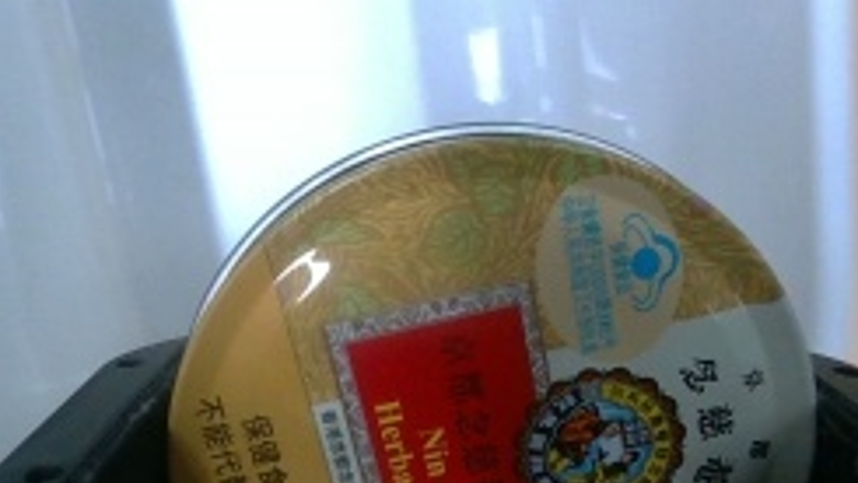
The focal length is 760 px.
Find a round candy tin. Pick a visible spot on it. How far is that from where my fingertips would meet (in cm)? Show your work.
Where the fingertips would meet: pixel (458, 397), depth: about 11.2 cm
Round candy tin: pixel (495, 397), depth: about 7.8 cm
Forward = object depth - fingertip depth = 7.8 - 11.2 = -3.4 cm
Right of the fingertips: about 0.1 cm
Down from the fingertips: about -0.2 cm
Distance = sqrt(forward^2 + right^2 + down^2) = sqrt((-3.4)^2 + 0.1^2 + (-0.2)^2) = 3.4 cm
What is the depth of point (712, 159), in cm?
27.7
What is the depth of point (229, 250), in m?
0.258
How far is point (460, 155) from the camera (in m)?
0.072
